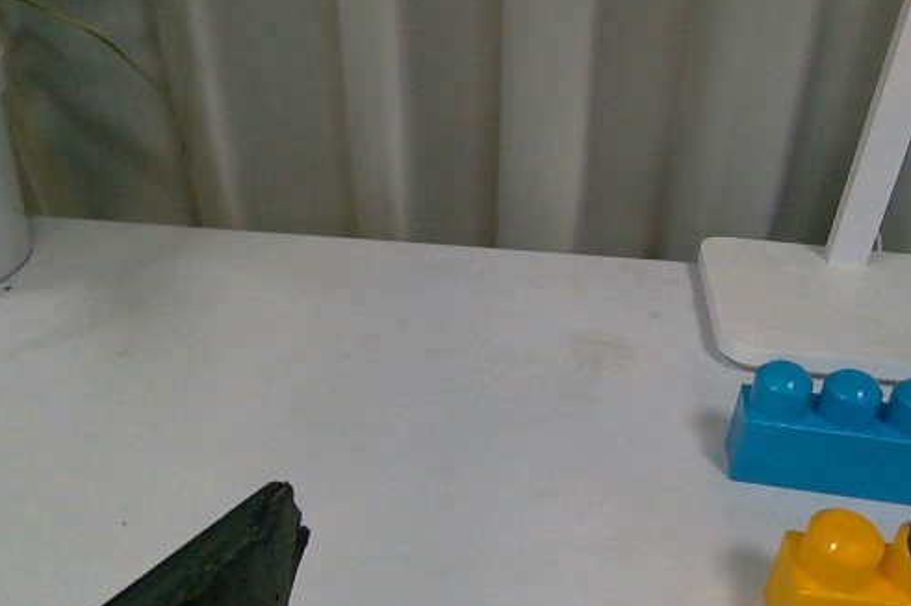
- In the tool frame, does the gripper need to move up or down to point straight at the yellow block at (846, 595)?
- down
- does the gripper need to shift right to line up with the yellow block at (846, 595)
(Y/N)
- Y
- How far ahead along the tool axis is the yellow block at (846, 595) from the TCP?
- 108 mm
